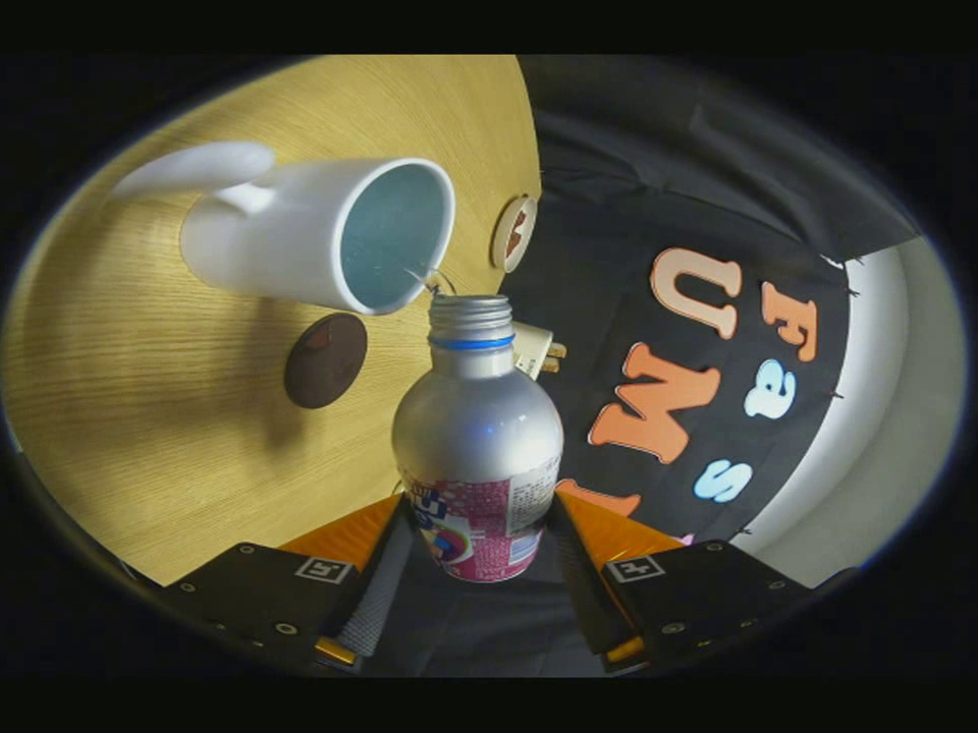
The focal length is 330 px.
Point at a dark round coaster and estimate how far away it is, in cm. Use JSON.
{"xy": [325, 359], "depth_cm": 25.9}
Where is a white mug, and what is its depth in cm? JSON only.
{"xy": [321, 236], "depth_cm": 8.7}
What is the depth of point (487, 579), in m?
0.136
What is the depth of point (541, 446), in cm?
11.0
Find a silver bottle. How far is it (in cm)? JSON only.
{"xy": [476, 428], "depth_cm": 10.4}
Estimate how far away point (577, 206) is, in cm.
80.7
